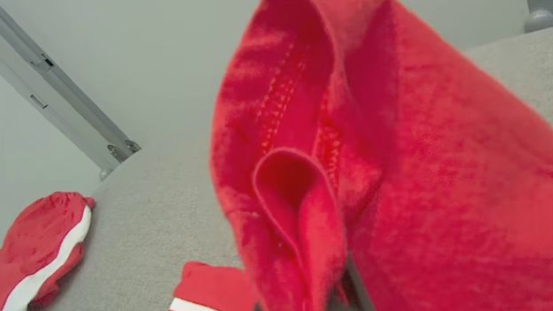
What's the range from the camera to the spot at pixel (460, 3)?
around 25.3 in
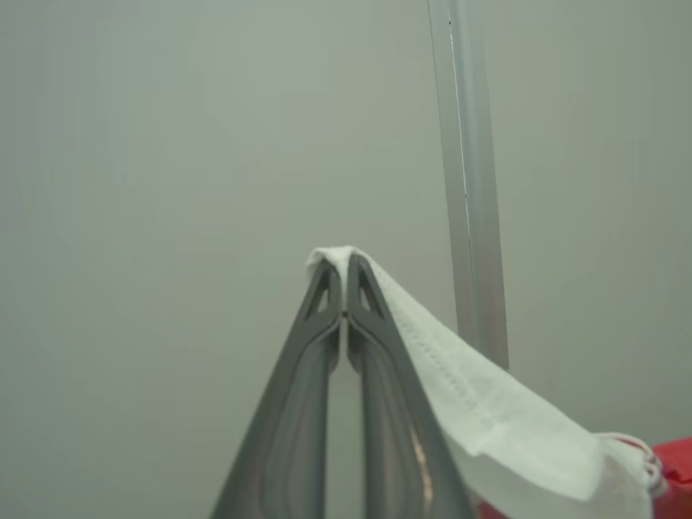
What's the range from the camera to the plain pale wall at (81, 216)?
around 14.1 in
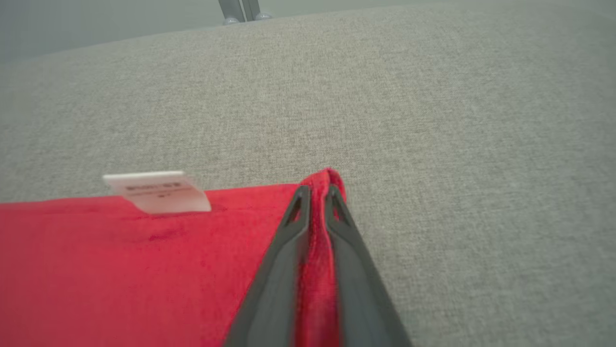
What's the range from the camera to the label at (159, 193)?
around 3.4 in
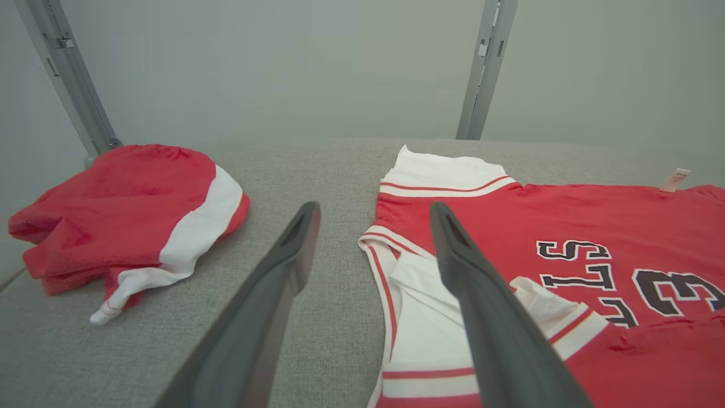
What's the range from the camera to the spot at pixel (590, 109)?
around 29.6 in
